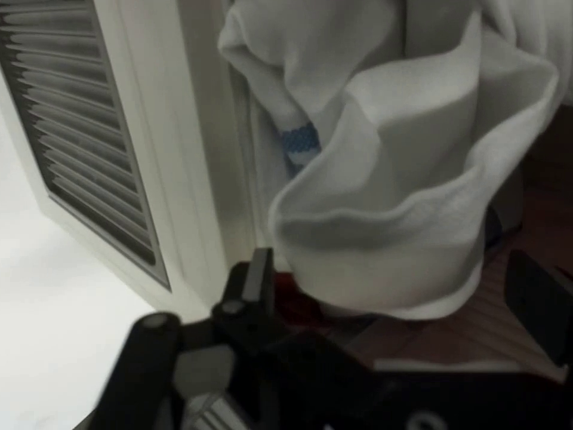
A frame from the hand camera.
Find the distance between the spot at (494,27) and the camera.
Answer: Maybe 14.1 centimetres.
Give the depth of the spot at pixel (384,257) relative to the camera.
Answer: It's about 13.7 centimetres away.
For the spot at (336,284) and the spot at (236,399), whose distance to the camera is larger?
Answer: The spot at (336,284) lies farther out.
What's the 3D distance the spot at (541,83) to the spot at pixel (384,257)?
Answer: Best guess: 7.2 centimetres.
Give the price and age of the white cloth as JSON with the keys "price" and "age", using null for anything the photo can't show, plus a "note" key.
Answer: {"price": null, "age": null, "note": "The photo doesn't show what the cloth cost or how old it is."}
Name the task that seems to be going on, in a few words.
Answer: Handling white cloth, perhaps laundry
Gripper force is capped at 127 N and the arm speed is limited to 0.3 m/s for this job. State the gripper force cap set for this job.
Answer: 127 N
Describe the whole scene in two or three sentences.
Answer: Crumpled white fabric with a small blue patch hangs or lies beside a pale panel with dark slats. Dark gripper parts fill the bottom edge of the view, and a reddish-brown surface shows in the shadows behind. A bright white area fills the lower left.
